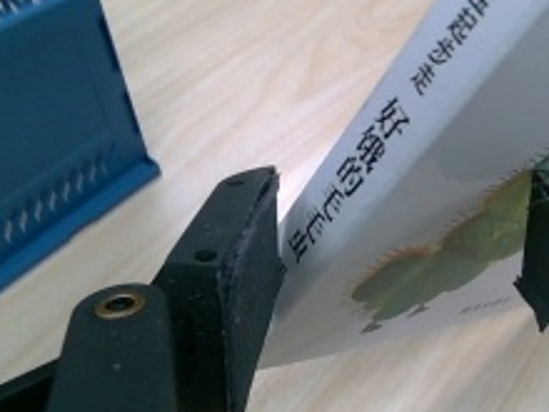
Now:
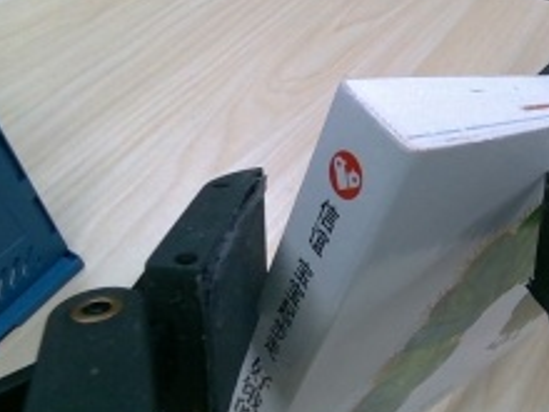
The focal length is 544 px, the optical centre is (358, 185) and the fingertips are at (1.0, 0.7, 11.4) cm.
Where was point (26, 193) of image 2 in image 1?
[117, 86]
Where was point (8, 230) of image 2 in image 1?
[96, 122]
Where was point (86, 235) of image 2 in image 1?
[164, 145]
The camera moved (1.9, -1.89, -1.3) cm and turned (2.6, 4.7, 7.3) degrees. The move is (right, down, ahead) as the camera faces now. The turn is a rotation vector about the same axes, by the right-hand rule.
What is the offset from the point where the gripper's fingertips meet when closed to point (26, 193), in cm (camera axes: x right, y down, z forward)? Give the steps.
Match in image 1: (117, 86)
Lens distortion: small
Corrected for the turn = (117, 86) rotated by (-2.6, -4.7, -7.3) degrees = (54, 143)
Shift in y = 143 − 193 = -50 px
Pixels from centre = 143 − 185 = -42 px
Depth = (focal length × move down − pixels from centre × move ahead) ÷ shift = (544 × (-1.89) − (-42) × (-1.3)) ÷ (-50) = (-1028.16 − 54.6) ÷ (-50) = -1082.76 ÷ (-50) = 21.7 cm
Right of the camera = (x − centre x) × depth ÷ focal length = (26 − 358) × 21.7 ÷ 544 = -13.2 cm
Down from the camera = (y − centre y) × depth ÷ focal length = (193 − 185) × 21.7 ÷ 544 = 0.3 cm
Offset = (right, down, depth) − fingertips = (-13.2, 0.3, 21.7) − (1.0, 0.7, 11.4) = (-14.2, -0.4, 10.3) cm
Would closing now pinch that exact spot? no
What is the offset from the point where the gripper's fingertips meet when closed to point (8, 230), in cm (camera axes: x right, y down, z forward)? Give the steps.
Match in image 1: (96, 122)
Lens distortion: small
Corrected for the turn = (96, 122) rotated by (-2.6, -4.7, -7.3) degrees = (35, 183)
Shift in y = 183 − 230 = -47 px
Pixels from centre = 183 − 185 = -2 px
Depth = (focal length × move down − pixels from centre × move ahead) ÷ shift = (544 × (-1.89) − (-2) × (-1.3)) ÷ (-47) = (-1028.16 − 2.6) ÷ (-47) = -1030.76 ÷ (-47) = 21.9 cm
Right of the camera ≈ -14.3 cm
Down from the camera ≈ 1.9 cm
Offset = (right, down, depth) − fingertips = (-14.3, 1.9, 21.9) − (1.0, 0.7, 11.4) = (-15.3, 1.2, 10.5) cm
Would closing now pinch that exact spot? no
